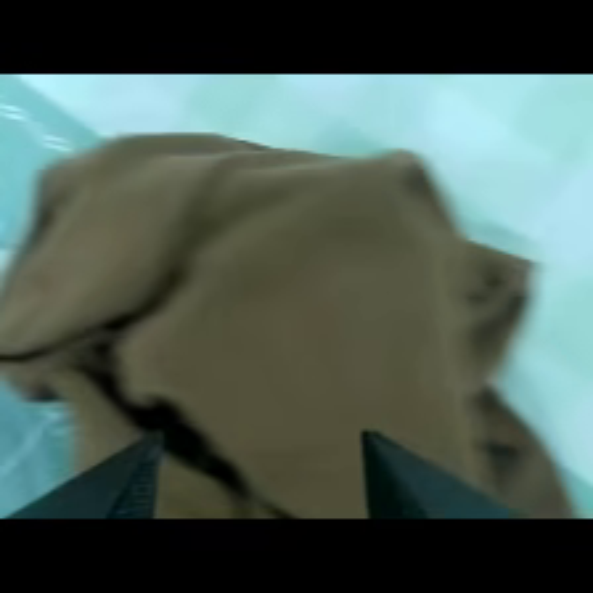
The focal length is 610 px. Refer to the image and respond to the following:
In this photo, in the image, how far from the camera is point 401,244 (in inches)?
11.53

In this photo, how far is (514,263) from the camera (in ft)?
0.985

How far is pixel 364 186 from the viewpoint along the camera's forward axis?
0.296 m

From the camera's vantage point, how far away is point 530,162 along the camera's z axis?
29.9 centimetres

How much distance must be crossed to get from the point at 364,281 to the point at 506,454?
111mm

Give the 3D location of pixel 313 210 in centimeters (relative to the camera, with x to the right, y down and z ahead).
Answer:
(2.7, -5.8, 29.3)

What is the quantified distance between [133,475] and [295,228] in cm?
16.7

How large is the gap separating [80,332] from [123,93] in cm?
15.0

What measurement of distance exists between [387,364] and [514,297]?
0.243 feet

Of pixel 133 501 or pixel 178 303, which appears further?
pixel 178 303

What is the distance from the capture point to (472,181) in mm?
306

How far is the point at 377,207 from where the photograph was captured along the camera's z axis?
0.969ft

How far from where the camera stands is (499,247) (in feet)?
1.002

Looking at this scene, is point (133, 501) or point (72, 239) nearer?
point (133, 501)

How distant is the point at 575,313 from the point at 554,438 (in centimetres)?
6.3

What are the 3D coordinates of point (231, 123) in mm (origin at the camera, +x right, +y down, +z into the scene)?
(-14, -114, 335)

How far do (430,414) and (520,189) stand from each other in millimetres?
120

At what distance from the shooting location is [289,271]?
11.55 inches

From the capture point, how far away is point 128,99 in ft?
1.145

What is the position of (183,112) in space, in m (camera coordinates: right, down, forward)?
(-0.041, -0.122, 0.341)
